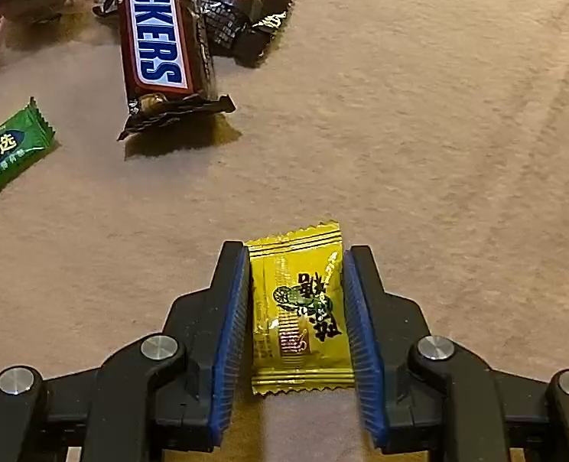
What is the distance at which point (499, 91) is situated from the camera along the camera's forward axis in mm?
149

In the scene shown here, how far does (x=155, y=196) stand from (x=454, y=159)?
9.5 cm

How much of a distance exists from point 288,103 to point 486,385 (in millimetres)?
112

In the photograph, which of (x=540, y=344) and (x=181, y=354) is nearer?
(x=181, y=354)

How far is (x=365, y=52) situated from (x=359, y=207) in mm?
62

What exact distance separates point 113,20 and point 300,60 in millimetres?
85

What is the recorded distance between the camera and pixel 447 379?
0.249ft

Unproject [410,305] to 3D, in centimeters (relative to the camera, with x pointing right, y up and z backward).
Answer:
(2.6, -1.6, -9.8)

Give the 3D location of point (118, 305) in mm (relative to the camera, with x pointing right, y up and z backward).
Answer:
(-48, -23, -132)

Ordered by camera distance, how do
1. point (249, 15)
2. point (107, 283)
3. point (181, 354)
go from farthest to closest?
point (249, 15), point (107, 283), point (181, 354)

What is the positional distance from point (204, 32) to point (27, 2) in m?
0.08

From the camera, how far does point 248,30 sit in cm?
15.6

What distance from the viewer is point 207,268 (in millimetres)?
135

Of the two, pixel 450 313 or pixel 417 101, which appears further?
pixel 417 101

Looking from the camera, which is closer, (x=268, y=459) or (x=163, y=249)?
(x=268, y=459)

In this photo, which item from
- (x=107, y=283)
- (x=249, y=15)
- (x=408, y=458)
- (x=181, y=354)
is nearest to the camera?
(x=181, y=354)

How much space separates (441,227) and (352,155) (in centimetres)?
3.6

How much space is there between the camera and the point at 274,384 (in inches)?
4.64

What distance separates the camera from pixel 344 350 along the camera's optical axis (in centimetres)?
11.7

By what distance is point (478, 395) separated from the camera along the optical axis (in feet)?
0.23

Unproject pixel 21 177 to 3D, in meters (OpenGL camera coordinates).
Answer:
(-0.094, 0.015, -0.150)

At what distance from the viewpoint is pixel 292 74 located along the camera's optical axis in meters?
0.16

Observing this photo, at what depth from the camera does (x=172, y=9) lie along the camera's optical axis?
0.442 ft
